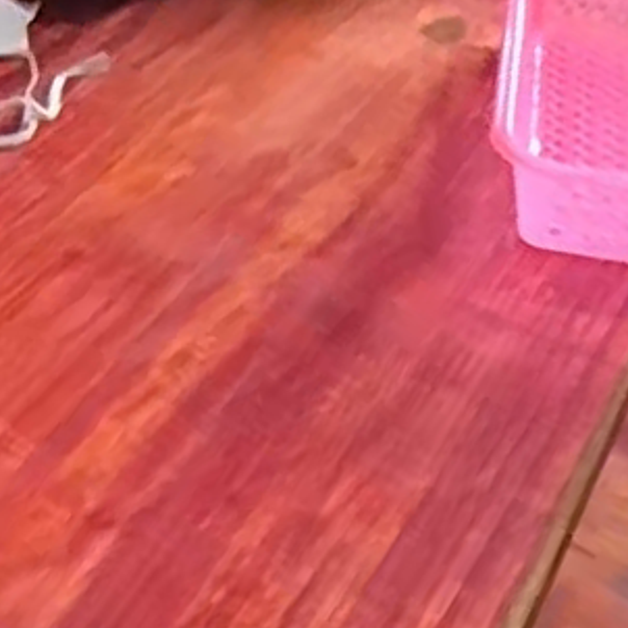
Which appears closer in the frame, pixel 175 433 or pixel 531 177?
pixel 175 433

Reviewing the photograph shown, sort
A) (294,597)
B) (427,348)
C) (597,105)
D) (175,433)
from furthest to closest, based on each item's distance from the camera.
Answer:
(597,105) → (427,348) → (175,433) → (294,597)

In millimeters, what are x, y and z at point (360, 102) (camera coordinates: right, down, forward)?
(30, -138, 835)

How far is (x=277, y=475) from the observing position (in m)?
0.595

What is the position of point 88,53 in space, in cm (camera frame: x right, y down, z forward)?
(-15.2, -17.7, 84.6)

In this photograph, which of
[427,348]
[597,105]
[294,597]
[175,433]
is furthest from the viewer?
[597,105]

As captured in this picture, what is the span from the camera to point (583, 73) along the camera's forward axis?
0.880 meters

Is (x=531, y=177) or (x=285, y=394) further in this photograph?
(x=531, y=177)

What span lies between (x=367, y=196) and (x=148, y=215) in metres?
0.131

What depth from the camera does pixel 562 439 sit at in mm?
631

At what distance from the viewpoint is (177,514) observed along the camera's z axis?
0.571 m

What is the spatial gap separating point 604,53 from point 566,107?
0.072 meters

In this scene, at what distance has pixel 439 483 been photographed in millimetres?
604

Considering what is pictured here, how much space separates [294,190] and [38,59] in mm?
213

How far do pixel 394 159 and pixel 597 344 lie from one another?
185mm

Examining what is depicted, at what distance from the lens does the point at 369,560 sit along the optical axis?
56.9cm

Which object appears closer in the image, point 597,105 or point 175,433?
point 175,433

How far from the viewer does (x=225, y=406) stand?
62.0cm

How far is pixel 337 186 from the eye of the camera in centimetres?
75.9

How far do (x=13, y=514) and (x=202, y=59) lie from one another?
0.393 metres

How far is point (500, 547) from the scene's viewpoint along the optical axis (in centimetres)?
58.0

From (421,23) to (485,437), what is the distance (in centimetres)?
40.2

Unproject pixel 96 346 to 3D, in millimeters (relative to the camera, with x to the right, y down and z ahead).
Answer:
(-111, 17, 642)
